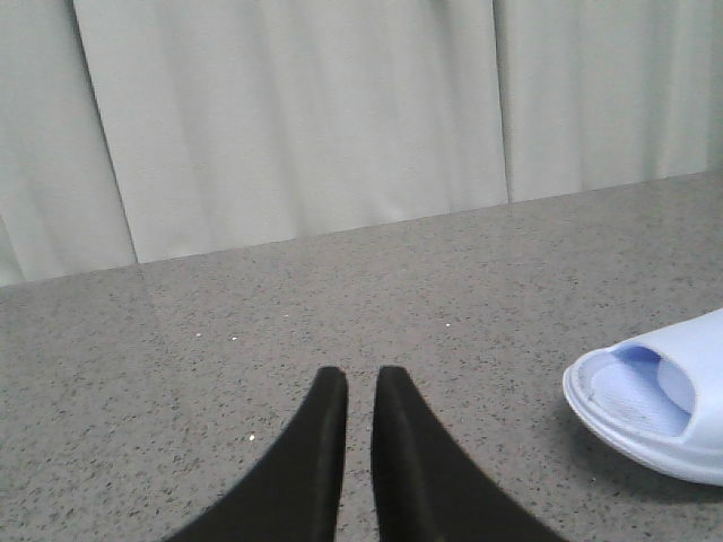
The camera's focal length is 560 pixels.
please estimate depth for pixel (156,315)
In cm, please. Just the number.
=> 49.3
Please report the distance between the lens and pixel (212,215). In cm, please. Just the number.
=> 61.2
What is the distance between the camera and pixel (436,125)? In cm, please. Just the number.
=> 63.0
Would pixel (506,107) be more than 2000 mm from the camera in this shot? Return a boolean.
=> false
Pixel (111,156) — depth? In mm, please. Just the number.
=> 572
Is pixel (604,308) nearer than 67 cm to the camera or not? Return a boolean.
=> true
